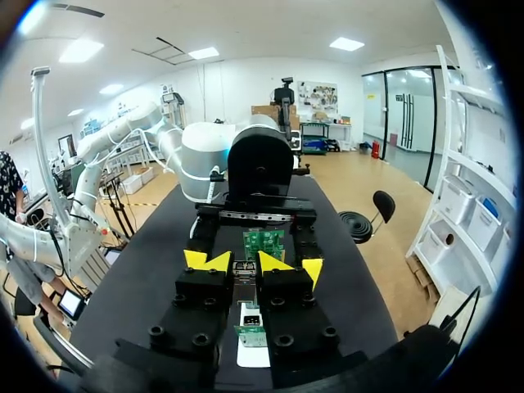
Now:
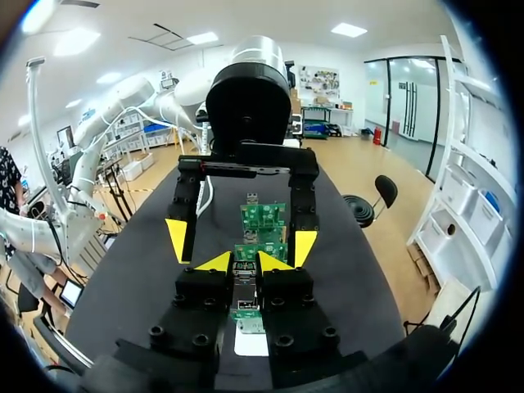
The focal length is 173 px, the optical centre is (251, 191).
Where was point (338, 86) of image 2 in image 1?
[336, 101]
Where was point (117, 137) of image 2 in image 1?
[118, 149]
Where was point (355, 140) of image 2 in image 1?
[354, 154]
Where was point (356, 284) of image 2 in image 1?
[352, 301]
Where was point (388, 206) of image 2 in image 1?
[386, 221]
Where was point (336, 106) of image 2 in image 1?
[334, 121]
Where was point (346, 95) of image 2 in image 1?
[344, 110]
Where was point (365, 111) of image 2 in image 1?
[363, 125]
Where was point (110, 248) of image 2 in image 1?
[113, 264]
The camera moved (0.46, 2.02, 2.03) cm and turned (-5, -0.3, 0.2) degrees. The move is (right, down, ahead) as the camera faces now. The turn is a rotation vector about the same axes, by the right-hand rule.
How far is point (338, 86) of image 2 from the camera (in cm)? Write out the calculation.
Match in image 1: (336, 101)
Lens distortion: too large to triangulate
Depth ≈ 330.6 cm
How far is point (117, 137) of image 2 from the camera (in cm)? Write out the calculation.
Match in image 1: (118, 149)
Lens distortion: too large to triangulate
Depth ≈ 255.7 cm
